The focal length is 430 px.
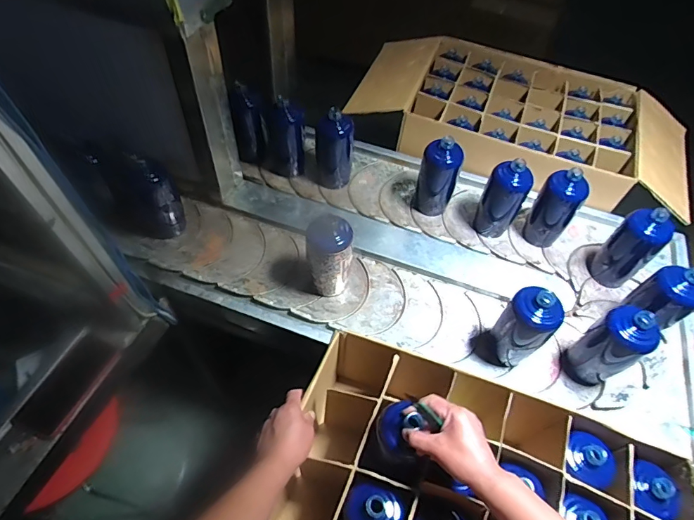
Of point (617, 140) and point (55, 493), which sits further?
point (617, 140)

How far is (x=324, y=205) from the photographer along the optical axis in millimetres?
976

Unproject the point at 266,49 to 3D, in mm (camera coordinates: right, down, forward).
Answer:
(-174, -458, 944)

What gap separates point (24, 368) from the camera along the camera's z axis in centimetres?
88.3

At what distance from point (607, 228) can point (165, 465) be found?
4.425 feet

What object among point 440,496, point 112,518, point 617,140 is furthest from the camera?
point 112,518

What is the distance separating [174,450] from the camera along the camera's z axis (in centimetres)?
129.0

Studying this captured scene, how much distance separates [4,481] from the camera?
2.147ft

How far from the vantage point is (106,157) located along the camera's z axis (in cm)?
85.0

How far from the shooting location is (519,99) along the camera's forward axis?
3.701 feet

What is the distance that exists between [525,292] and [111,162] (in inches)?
31.57

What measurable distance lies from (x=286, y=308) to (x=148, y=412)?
75.0cm

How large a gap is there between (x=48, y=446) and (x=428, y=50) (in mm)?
1196

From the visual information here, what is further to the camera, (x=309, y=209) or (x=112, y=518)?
(x=112, y=518)

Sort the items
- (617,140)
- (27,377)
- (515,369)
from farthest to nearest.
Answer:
(617,140), (27,377), (515,369)

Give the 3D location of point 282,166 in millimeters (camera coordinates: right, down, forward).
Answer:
(-151, -219, 1017)

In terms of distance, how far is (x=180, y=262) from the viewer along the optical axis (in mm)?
864

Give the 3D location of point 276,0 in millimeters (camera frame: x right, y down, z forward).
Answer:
(-146, -542, 905)

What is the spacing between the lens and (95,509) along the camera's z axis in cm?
119.5

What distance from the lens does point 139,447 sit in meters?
1.263

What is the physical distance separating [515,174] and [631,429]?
497 mm

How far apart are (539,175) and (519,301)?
45.8 centimetres

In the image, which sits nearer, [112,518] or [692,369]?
[692,369]
